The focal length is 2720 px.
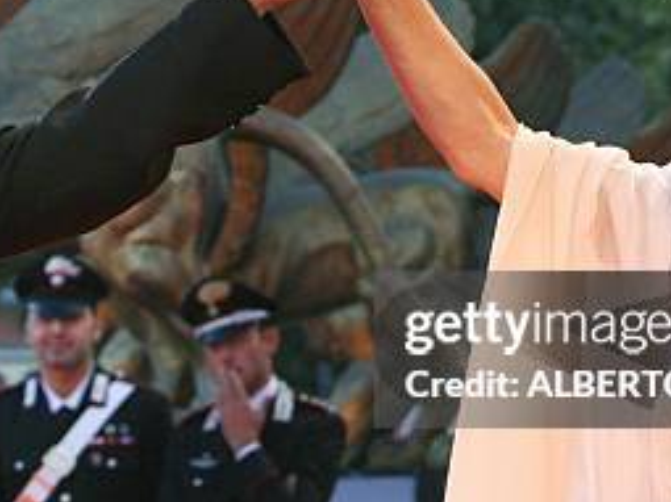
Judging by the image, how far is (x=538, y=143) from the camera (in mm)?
3385

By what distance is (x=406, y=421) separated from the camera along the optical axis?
316 inches

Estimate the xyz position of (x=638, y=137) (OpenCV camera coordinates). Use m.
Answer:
(1.46, -0.55, 13.17)

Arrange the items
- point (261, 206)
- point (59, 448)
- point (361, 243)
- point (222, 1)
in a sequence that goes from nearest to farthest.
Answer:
point (222, 1) < point (59, 448) < point (361, 243) < point (261, 206)

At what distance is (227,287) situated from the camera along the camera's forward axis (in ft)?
27.2

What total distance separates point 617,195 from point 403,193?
9720mm

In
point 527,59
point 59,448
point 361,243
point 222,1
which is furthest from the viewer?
point 527,59

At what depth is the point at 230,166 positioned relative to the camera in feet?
40.5

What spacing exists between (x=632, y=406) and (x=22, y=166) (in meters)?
0.83

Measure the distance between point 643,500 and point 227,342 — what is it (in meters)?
4.90

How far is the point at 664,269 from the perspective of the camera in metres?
3.34

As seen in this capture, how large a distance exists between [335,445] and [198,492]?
0.43 meters

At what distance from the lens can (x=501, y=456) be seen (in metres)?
3.30

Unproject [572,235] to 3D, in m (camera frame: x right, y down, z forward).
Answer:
(0.29, -0.02, 3.38)

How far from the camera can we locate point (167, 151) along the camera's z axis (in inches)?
115

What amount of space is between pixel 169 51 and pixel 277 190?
33.5 ft

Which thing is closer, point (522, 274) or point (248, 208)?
point (522, 274)

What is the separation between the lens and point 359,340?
13.4 m

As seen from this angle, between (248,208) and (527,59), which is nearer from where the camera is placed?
(248,208)

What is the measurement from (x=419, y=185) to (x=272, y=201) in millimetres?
751

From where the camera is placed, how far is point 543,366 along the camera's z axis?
3347 mm

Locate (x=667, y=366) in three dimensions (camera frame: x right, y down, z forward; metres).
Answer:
(0.40, 0.14, 3.31)

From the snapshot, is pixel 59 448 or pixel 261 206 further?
pixel 261 206
